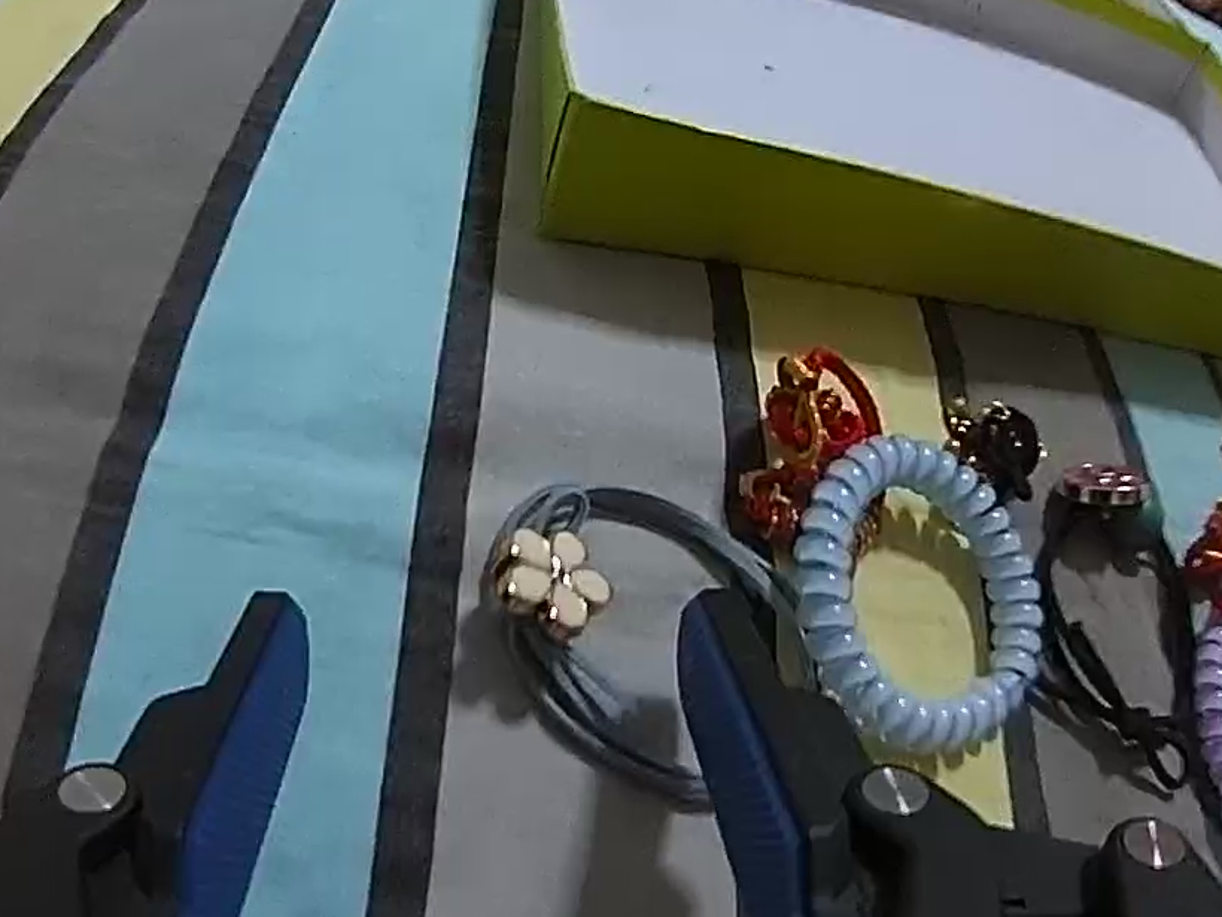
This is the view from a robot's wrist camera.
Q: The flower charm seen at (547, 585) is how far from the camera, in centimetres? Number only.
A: 12.2
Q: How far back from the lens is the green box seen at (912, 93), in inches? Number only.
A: 9.5
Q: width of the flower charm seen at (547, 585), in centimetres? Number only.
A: 1.6
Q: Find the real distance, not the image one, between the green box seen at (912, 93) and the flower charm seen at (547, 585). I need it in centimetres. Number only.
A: 20.1
